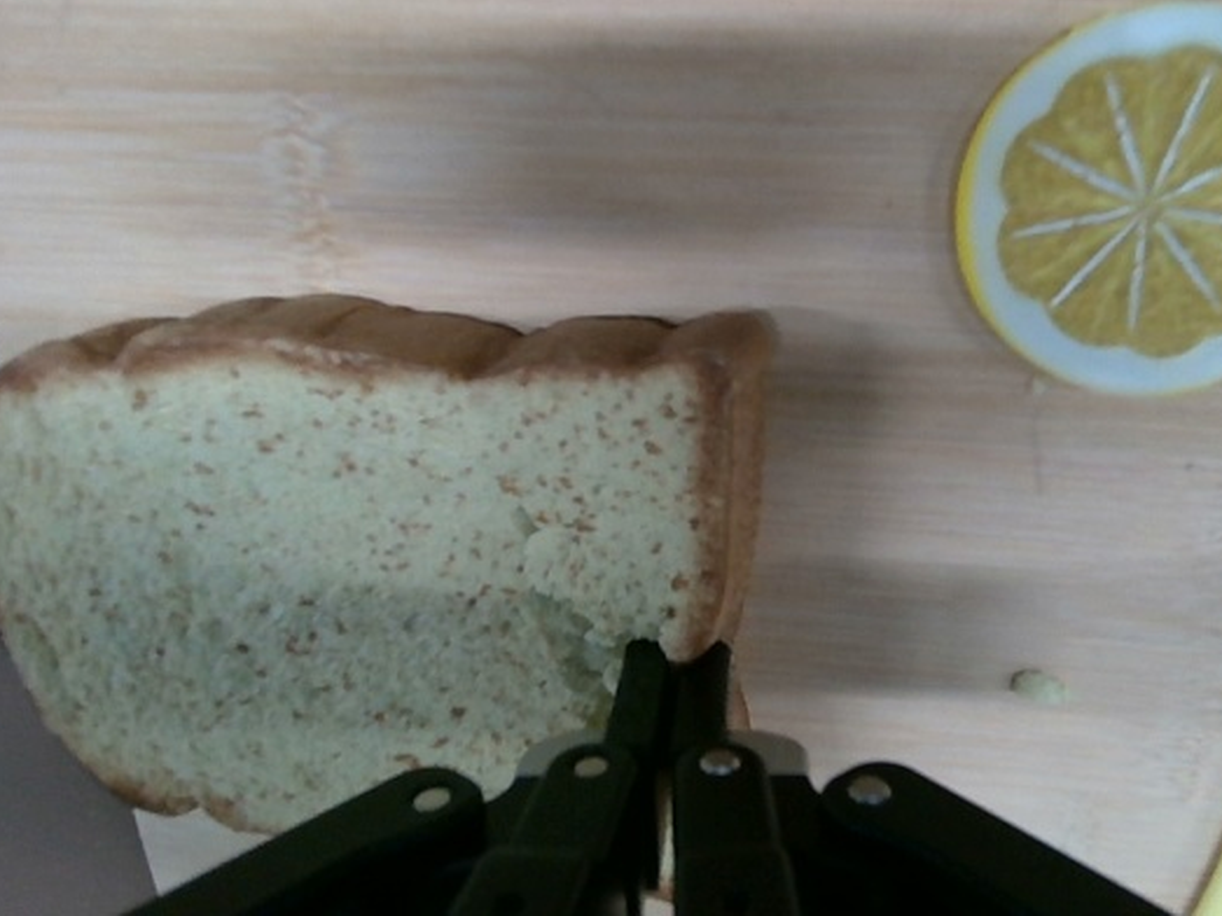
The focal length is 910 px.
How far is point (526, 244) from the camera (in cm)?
14.9
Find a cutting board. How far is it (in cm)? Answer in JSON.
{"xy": [529, 155], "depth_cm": 14.4}
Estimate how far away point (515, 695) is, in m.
0.153
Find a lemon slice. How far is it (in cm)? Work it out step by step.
Pixel: (1167, 185)
Edges: (1163, 5), (1163, 391)
Size in pixels = 391 - 5 = 386 px
True size ≈ 5.8 cm
Distance = focal length * true size / size in pixels = 910 * 5.8 / 386 = 13.7 cm
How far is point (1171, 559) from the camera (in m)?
0.157
